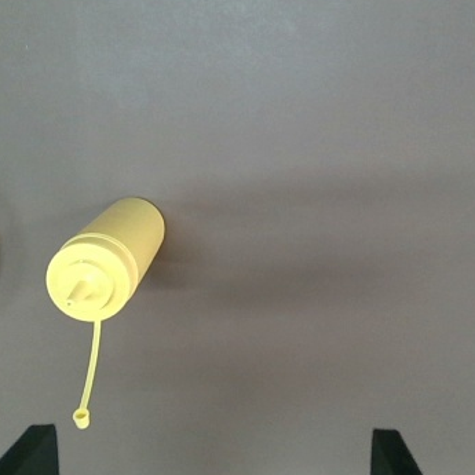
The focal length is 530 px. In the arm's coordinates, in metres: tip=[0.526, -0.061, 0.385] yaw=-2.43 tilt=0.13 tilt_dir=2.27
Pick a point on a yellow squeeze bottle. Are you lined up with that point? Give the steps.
Yellow squeeze bottle: pixel (94, 274)
Spot straight below the gripper: (240, 210)
Offset right in the picture ~ -0.102 m
Offset up in the picture ~ -0.014 m
Picture right, in the arm's axes = (cos(yaw), sin(yaw)) = (cos(-2.43), sin(-2.43)) = (-0.757, -0.653)
Picture up, in the arm's axes = (-sin(yaw), cos(yaw)) = (0.653, -0.757)
Move = offset right * picture right + offset up * picture up = -0.102 * (-0.757, -0.653) + (-0.014) * (0.653, -0.757) = (0.068, 0.077) m
Goal = tip + move = (0.526, -0.061) + (0.068, 0.077) = (0.594, 0.016) m
Length of the move = sqrt(0.068**2 + 0.077**2) = 0.103 m
Lined up (within 0.02 m)? 0.103 >= 0.02, so no
